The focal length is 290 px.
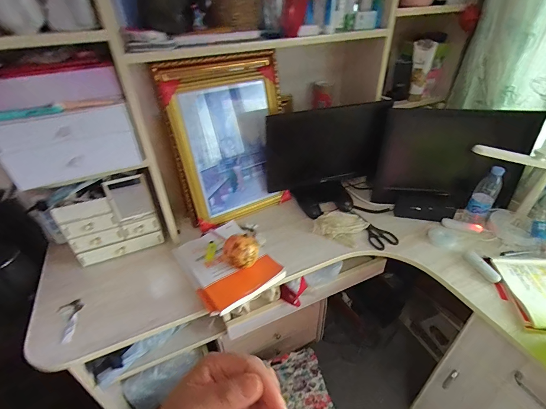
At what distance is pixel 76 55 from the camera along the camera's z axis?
589 mm

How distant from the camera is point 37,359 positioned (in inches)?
25.69

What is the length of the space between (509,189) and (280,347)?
1.086m

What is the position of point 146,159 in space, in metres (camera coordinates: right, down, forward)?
(-0.336, -0.120, 0.777)

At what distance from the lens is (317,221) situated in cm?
101.6

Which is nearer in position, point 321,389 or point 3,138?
point 3,138

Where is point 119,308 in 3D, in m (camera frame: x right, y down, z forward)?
(-0.414, 0.282, 0.790)

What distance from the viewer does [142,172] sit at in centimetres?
83.5

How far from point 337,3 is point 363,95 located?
467mm

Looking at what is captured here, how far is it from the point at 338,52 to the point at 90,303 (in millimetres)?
1141

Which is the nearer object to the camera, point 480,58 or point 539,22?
point 539,22

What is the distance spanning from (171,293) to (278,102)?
73.3 centimetres

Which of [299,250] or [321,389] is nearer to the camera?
[299,250]

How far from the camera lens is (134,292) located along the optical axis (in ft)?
2.712

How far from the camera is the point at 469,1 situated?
977mm

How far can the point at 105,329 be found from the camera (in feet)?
2.426

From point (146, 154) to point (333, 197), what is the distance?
2.396ft

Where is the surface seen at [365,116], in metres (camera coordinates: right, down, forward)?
(0.333, -0.317, 1.050)

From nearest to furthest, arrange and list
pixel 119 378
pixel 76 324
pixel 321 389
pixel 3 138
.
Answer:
1. pixel 3 138
2. pixel 76 324
3. pixel 119 378
4. pixel 321 389

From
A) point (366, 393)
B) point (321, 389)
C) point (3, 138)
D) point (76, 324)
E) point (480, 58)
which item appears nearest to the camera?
point (3, 138)

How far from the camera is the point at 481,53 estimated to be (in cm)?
97.2

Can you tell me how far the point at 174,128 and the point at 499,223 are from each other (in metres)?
1.112

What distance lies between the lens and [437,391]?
3.341 feet
